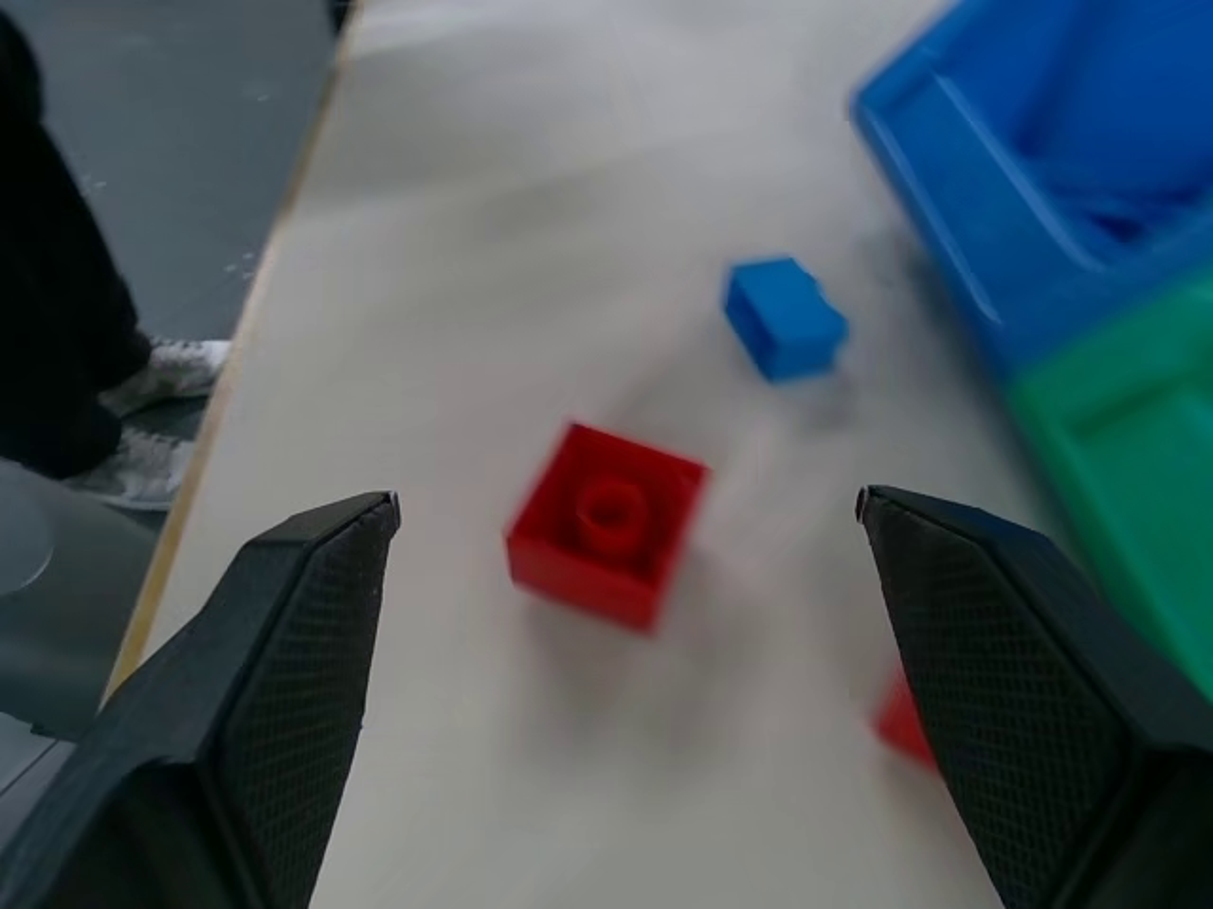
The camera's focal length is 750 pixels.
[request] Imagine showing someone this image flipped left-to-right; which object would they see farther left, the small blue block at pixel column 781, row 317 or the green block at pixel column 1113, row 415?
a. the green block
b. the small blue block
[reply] a.
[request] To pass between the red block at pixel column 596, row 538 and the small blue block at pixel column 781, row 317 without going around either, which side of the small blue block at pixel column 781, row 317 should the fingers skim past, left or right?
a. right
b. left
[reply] b.
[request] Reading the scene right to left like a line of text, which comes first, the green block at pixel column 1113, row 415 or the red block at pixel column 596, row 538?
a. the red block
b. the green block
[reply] b.
